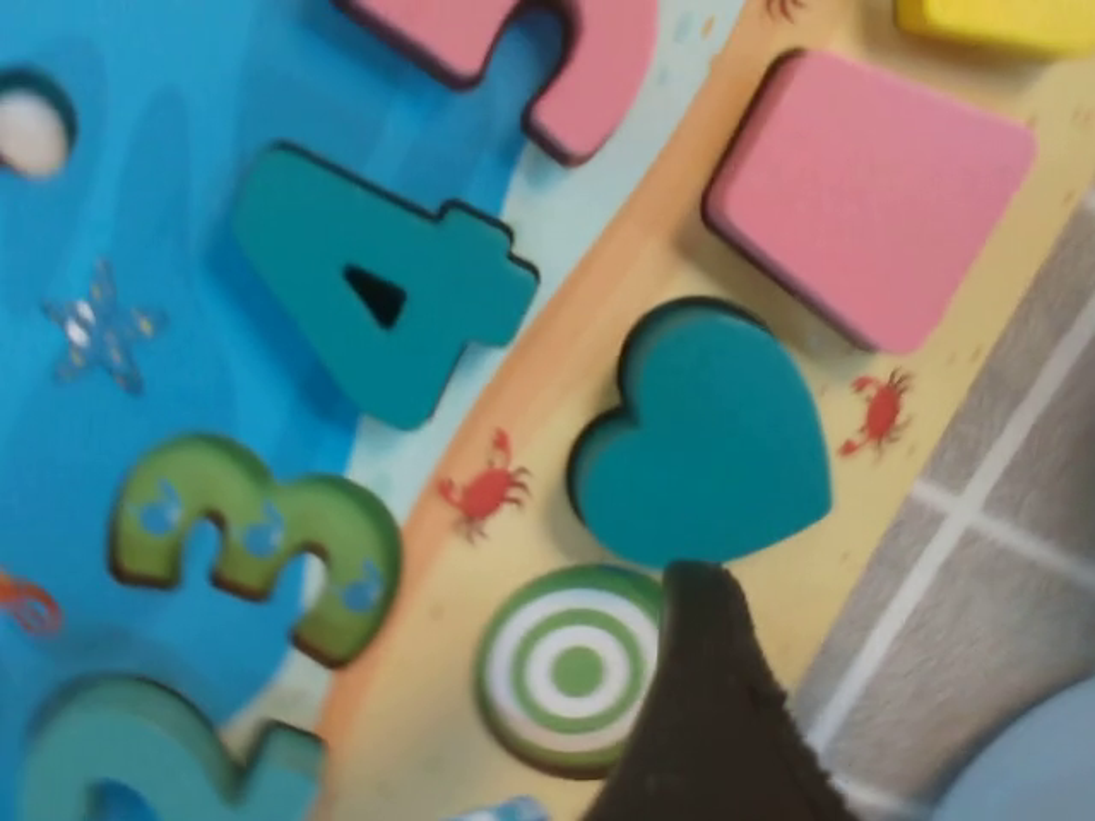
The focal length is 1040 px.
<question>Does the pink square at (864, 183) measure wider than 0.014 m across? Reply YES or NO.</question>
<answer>YES</answer>
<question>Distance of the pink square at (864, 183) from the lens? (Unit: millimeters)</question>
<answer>about 129 mm</answer>
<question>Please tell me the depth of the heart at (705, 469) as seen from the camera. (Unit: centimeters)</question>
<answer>about 13.9 cm</answer>
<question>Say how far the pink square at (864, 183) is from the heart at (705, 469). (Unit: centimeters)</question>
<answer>about 4.1 cm</answer>
